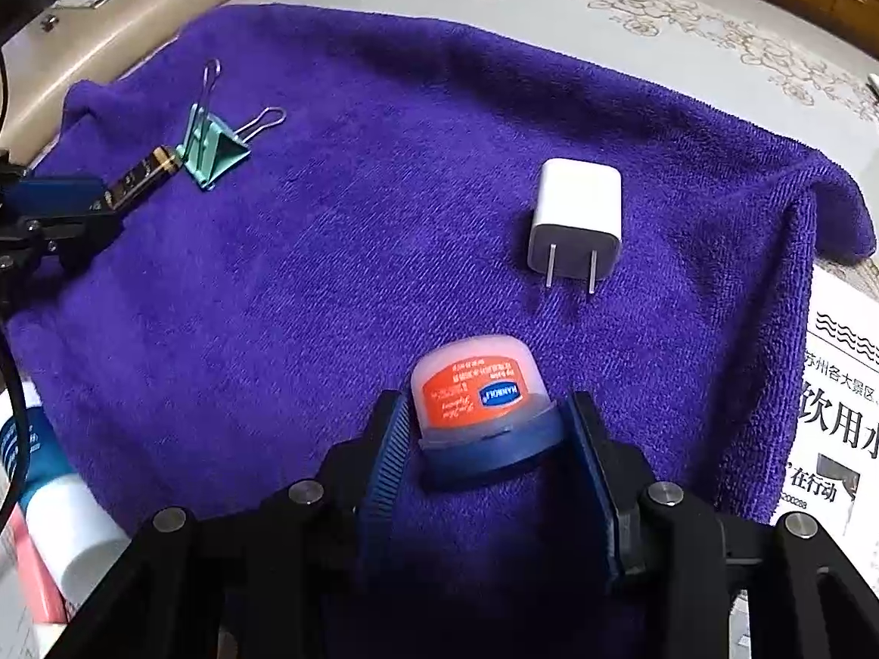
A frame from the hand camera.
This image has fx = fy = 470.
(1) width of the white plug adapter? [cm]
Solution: 2.5cm
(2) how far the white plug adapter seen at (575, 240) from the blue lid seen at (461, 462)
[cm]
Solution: 7.0cm
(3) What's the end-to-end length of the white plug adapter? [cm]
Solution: 3.7cm
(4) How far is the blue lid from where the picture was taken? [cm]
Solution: 10.3cm
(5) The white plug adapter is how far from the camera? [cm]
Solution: 13.3cm
